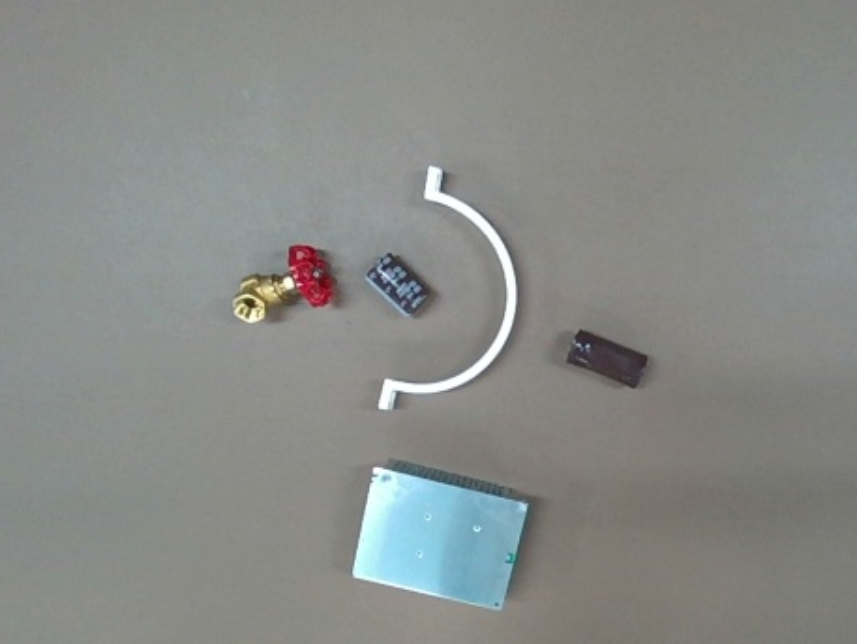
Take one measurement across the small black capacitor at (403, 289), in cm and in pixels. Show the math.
Actual size ≈ 4.9 cm
Edges: (377, 263), (421, 307)
Size in pixels = √((421 - 377)² + (307 - 263)²) = 62 px
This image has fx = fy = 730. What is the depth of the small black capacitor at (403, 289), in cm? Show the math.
Distance = focal length × actual size / size in pixels = 730 × 4.9 / 62 = 57.7 cm
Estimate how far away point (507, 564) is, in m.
0.609
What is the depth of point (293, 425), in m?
0.626
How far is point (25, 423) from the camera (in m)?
0.626
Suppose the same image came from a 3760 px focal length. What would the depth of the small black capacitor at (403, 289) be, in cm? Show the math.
Distance = focal length × actual size / size in pixels = 3760 × 4.9 / 62 = 297.2 cm
